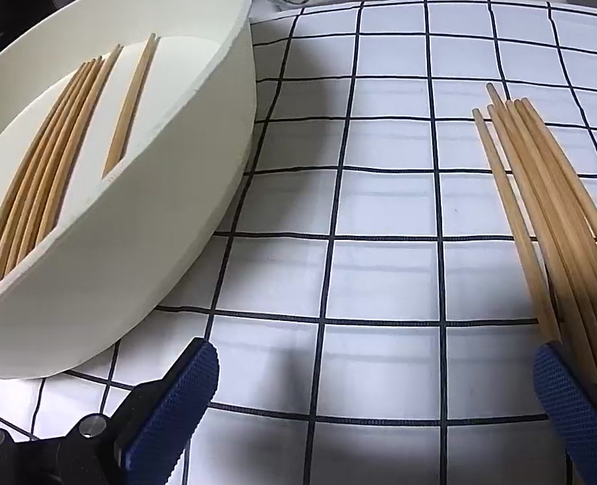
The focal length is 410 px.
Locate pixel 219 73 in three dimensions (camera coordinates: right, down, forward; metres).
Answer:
(-0.030, -0.058, 0.132)

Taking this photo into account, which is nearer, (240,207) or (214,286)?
(214,286)

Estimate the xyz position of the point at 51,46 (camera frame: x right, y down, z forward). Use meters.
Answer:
(-0.220, -0.159, 0.268)

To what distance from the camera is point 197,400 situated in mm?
101

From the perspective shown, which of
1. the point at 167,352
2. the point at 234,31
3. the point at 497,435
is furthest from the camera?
the point at 167,352

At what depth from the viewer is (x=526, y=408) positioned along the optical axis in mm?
121

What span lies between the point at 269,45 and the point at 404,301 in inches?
8.04

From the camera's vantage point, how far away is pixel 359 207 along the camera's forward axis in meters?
0.184

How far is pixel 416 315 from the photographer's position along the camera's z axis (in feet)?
0.496

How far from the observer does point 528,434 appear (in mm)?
115

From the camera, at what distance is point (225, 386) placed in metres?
0.151

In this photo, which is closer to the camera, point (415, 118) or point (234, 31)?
point (234, 31)

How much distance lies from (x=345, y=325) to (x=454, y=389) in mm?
49

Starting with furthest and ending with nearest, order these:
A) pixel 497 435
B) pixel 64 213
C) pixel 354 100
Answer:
pixel 354 100
pixel 64 213
pixel 497 435

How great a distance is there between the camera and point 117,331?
15.3cm

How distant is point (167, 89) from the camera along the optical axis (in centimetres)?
23.2

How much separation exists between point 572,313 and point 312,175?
136mm

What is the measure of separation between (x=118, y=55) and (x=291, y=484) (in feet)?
1.028

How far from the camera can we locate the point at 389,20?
24.4 centimetres

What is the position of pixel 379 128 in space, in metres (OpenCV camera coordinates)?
(0.042, -0.062, 0.209)

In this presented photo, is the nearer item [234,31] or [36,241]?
[234,31]

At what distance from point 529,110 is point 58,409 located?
29.4 cm

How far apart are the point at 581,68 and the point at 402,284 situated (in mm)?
203
